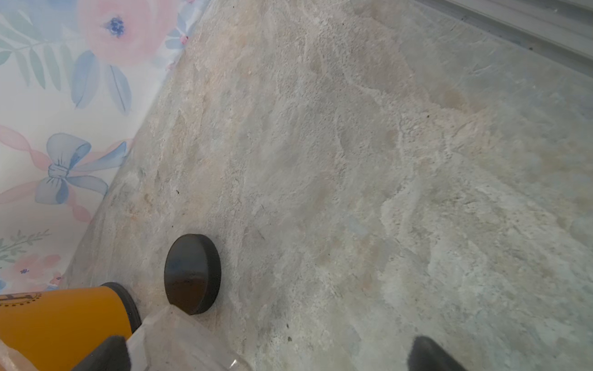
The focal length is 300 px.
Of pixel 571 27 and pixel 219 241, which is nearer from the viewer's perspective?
pixel 571 27

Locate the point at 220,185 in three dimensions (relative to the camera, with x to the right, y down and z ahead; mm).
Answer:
(-102, 0, 392)

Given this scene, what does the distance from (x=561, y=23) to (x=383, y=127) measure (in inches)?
5.23

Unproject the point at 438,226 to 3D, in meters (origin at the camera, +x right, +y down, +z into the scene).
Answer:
(0.109, 0.029, 0.245)

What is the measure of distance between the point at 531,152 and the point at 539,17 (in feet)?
0.307

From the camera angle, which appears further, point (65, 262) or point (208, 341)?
point (65, 262)

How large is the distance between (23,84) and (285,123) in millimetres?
350

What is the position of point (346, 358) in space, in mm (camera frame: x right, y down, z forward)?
(41, 138, 267)

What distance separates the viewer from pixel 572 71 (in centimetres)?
22.2

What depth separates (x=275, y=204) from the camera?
1.101 ft

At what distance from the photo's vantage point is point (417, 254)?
0.250m

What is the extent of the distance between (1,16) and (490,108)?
0.508 metres

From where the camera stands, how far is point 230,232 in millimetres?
367

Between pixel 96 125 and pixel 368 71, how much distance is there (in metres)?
0.411

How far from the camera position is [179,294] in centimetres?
37.4

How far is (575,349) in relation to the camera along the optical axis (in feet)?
0.643

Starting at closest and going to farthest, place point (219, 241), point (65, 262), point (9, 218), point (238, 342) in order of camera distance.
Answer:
point (238, 342) → point (219, 241) → point (9, 218) → point (65, 262)

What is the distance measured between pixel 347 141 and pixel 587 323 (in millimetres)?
198

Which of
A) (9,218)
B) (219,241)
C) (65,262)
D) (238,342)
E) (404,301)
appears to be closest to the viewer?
(404,301)

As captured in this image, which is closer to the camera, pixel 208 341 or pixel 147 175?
pixel 208 341

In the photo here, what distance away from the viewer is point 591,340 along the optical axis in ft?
0.634

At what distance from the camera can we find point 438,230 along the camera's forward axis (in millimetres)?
245

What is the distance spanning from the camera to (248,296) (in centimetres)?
33.6
